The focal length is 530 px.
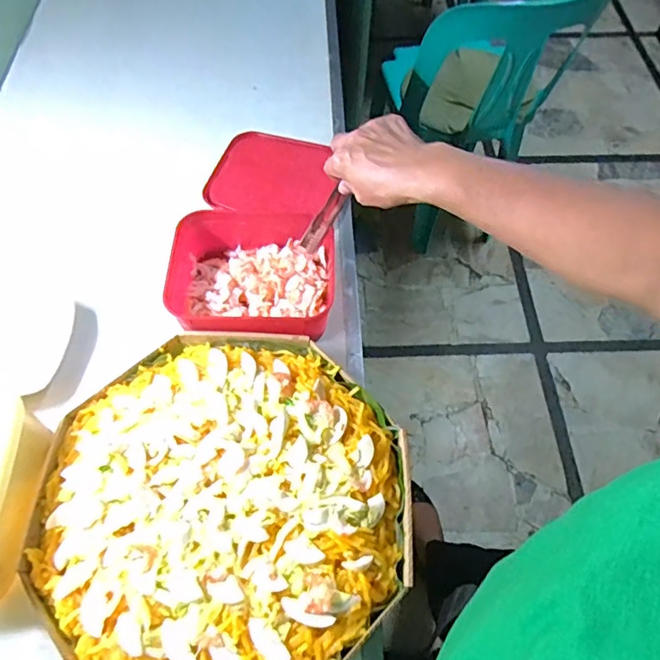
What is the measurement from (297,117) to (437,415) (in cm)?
81.9

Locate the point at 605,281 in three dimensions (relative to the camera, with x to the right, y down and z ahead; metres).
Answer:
(0.203, -0.036, 0.390)

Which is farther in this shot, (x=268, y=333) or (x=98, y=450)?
(x=268, y=333)

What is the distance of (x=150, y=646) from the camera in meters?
0.45

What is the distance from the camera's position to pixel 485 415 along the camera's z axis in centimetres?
135.5

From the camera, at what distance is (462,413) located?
1359 millimetres

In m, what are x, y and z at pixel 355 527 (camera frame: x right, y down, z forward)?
(0.024, 0.184, 0.491)

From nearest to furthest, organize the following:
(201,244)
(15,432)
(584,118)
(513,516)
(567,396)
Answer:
(15,432), (201,244), (513,516), (567,396), (584,118)

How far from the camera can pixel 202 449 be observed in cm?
53.1

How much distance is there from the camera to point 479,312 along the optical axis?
1.53m

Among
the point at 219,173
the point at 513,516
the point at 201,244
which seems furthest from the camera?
the point at 513,516

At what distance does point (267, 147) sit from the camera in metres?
0.82

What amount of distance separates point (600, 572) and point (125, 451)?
445 mm

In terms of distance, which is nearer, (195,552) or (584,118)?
(195,552)

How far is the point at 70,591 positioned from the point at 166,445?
14.7cm

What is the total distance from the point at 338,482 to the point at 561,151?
1.69m

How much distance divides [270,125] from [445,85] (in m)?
0.68

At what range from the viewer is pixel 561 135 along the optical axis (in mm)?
1833

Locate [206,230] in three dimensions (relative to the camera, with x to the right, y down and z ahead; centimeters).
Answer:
(-16.0, -12.9, 68.5)

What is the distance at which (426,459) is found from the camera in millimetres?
1293

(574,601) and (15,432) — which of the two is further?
(15,432)

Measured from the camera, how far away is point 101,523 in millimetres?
495

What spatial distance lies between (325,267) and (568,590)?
20.01 inches
